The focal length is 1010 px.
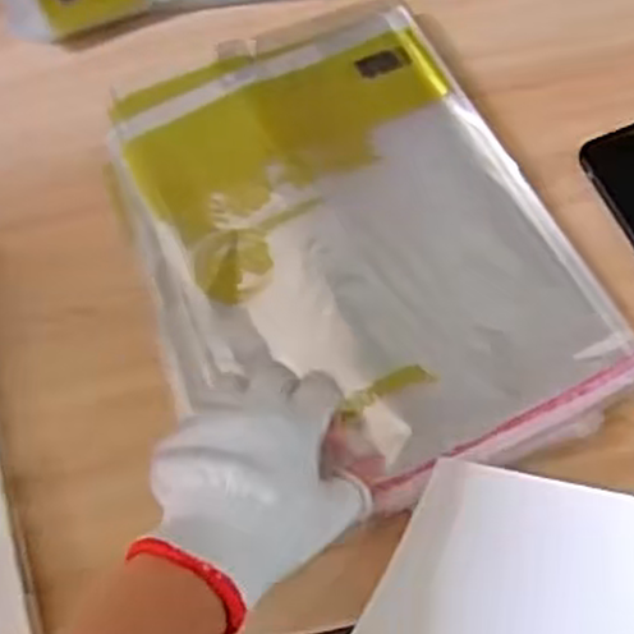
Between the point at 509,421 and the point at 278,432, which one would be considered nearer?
the point at 278,432

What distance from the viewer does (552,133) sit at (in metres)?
0.660

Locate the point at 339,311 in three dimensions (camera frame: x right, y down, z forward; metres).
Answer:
(0.014, -0.004, 0.624)

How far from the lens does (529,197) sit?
63.9 centimetres

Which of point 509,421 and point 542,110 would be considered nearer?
point 509,421

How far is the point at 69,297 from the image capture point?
653mm

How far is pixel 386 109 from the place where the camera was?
684mm

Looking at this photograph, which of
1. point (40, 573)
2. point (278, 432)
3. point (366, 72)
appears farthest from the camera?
point (366, 72)

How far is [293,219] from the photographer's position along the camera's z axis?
65.0 cm

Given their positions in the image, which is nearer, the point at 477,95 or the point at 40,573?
the point at 40,573

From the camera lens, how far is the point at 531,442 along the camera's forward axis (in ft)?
1.861

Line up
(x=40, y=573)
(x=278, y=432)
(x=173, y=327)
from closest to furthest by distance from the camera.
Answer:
(x=278, y=432) → (x=40, y=573) → (x=173, y=327)

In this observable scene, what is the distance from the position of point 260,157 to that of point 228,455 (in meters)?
0.250

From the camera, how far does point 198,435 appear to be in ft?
1.690

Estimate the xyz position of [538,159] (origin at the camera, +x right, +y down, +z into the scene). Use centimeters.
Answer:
(14.5, -10.3, 65.2)

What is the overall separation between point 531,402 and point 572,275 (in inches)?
3.36

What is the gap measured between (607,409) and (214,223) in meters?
0.274

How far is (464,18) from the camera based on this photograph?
71.1 centimetres

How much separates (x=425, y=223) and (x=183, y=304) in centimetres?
16.2

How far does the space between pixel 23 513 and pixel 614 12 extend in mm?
515

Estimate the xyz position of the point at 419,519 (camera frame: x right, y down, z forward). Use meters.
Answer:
(0.056, 0.110, 0.547)

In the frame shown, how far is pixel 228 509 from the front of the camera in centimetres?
48.4

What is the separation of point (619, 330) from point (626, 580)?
0.171m
